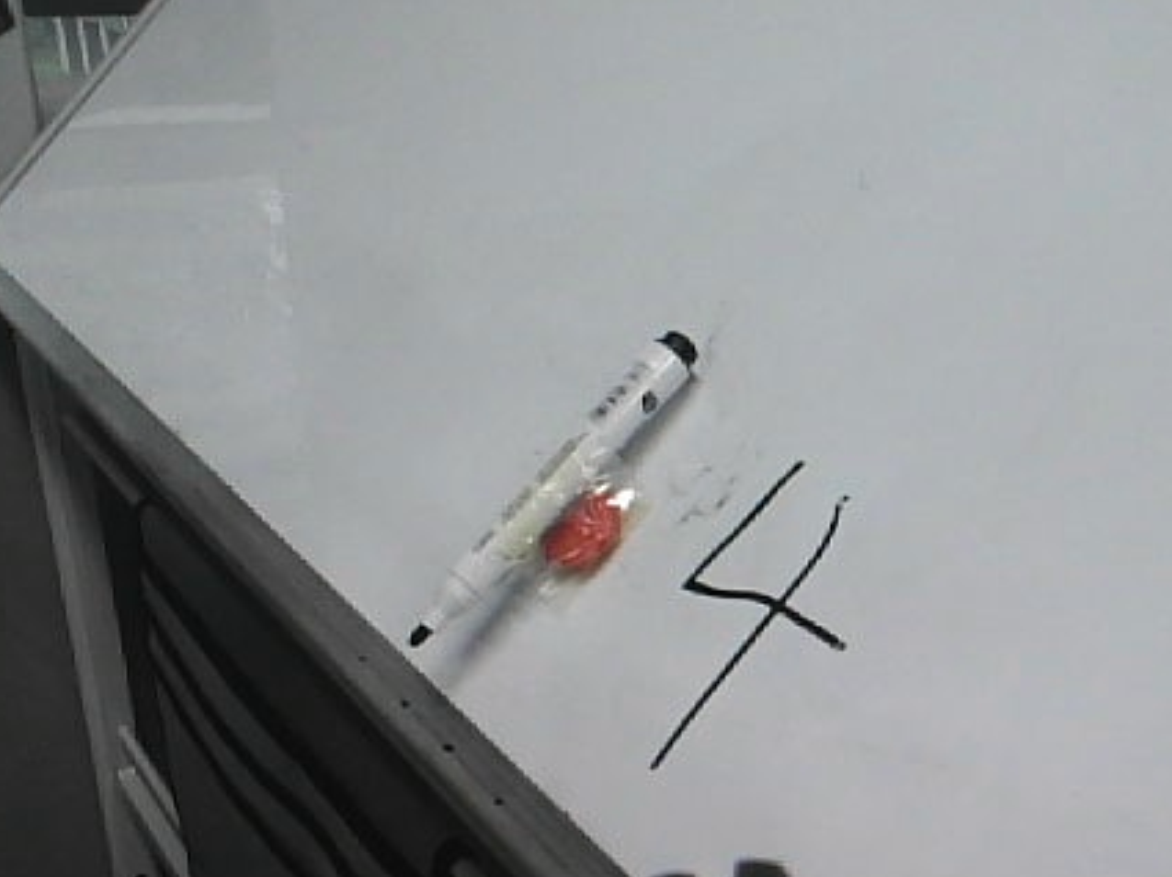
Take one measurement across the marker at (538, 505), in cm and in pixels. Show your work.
Actual size ≈ 12.9 cm
Edge pixels: (413, 644), (687, 342)
Apparent size = √((687 − 413)² + (644 − 342)²) = 408 px
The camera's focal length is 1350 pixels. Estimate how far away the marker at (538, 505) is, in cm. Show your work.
Depth = focal length × actual size / apparent size = 1350 × 12.9 / 408 = 42.7 cm
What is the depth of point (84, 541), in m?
1.05
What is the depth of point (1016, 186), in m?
0.41
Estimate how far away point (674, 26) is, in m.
0.54
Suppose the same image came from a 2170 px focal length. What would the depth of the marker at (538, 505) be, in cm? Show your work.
Depth = focal length × actual size / apparent size = 2170 × 12.9 / 408 = 68.6 cm
